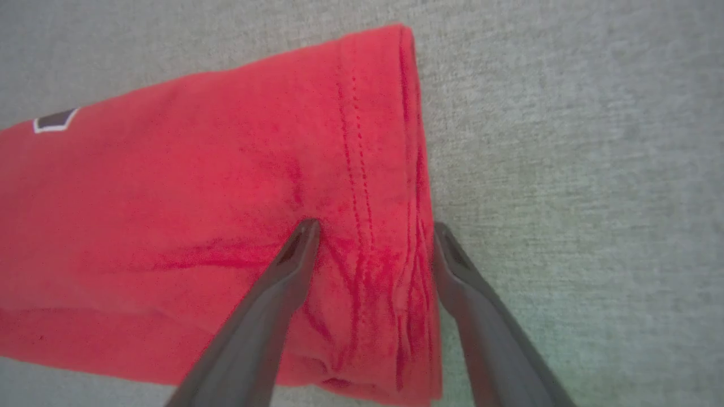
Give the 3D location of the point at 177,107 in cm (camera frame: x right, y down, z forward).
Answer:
(-7.2, -3.7, 10.8)

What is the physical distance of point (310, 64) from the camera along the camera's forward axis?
0.307ft

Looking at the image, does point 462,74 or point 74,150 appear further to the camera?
point 74,150

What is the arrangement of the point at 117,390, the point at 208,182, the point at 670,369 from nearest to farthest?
the point at 670,369 < the point at 208,182 < the point at 117,390

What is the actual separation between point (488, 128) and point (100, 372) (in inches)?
8.22

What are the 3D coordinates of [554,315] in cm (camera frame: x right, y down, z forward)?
(5.6, 3.3, 8.0)

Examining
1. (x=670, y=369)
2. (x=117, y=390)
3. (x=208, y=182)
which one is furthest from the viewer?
(x=117, y=390)

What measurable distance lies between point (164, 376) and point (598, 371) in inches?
6.52

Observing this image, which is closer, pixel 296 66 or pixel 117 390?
pixel 296 66

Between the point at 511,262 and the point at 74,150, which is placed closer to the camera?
the point at 511,262

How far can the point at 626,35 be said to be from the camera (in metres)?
0.074

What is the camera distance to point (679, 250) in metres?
0.072

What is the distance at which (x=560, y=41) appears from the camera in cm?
7.9

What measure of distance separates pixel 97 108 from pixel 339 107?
0.367ft

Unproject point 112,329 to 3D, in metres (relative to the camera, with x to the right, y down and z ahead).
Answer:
(-0.123, 0.062, 0.132)

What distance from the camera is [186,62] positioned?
0.392 feet

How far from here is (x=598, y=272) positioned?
0.077 meters

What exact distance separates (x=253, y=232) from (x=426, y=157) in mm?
69

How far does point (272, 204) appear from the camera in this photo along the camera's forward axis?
0.336ft

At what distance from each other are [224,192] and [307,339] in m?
0.063

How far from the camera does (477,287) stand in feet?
0.238

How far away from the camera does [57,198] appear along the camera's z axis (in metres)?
0.128
